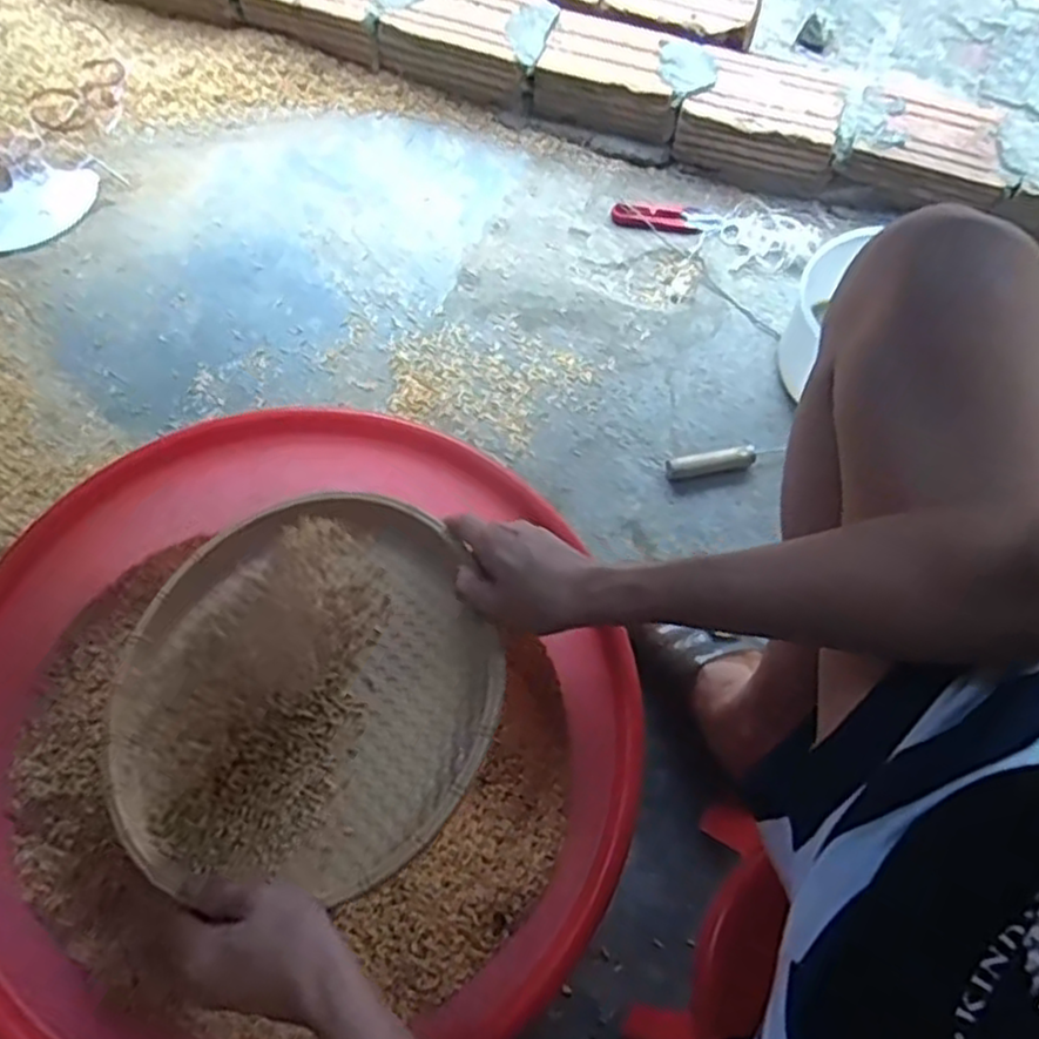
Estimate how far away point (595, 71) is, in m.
0.911
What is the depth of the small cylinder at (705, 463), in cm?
79.7
